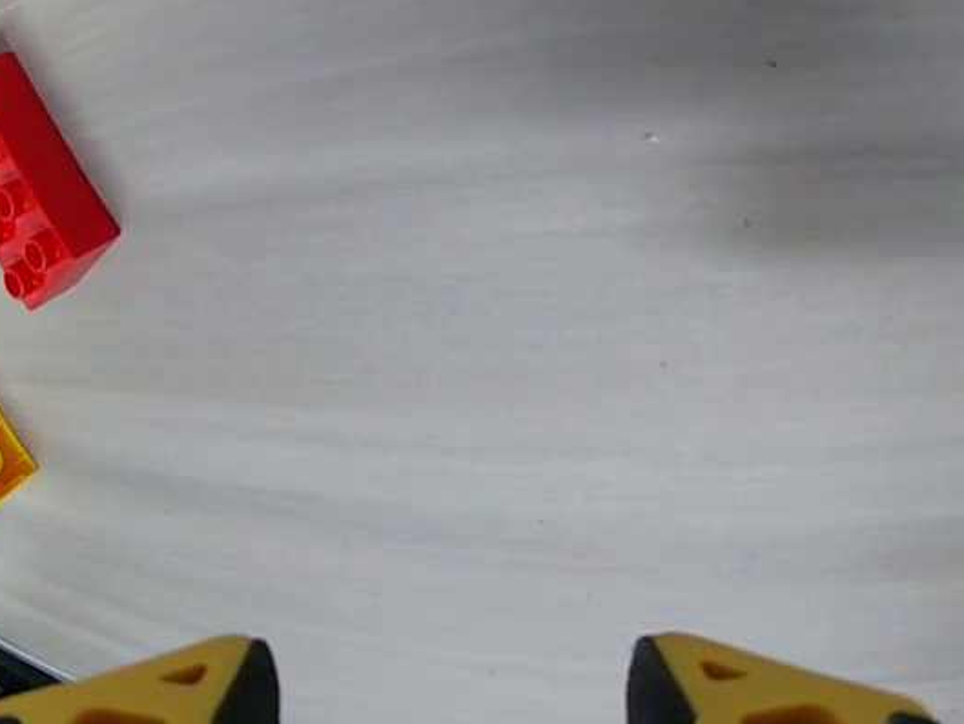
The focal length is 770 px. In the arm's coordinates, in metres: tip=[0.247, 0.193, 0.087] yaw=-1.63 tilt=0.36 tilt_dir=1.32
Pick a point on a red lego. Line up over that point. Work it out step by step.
Red lego: pixel (42, 219)
Spot straight below the gripper: (607, 390)
Error right in the image ~ -0.137 m
Error up in the image ~ 0.031 m
Image right, in the arm's axes = (cos(yaw), sin(yaw)) = (cos(-1.63), sin(-1.63)) = (-0.059, -0.998)
Image up, in the arm's axes = (-sin(yaw), cos(yaw)) = (0.998, -0.059)
Move = error right * image right + error up * image up = -0.137 * (-0.059, -0.998) + 0.031 * (0.998, -0.059) = (0.039, 0.135) m
New position = tip + move = (0.247, 0.193) + (0.039, 0.135) = (0.286, 0.328) m
Distance to move = sqrt(0.039**2 + 0.135**2) = 0.141 m
Lined up to begin with (within 0.02 m)? 0.141 >= 0.02, so no
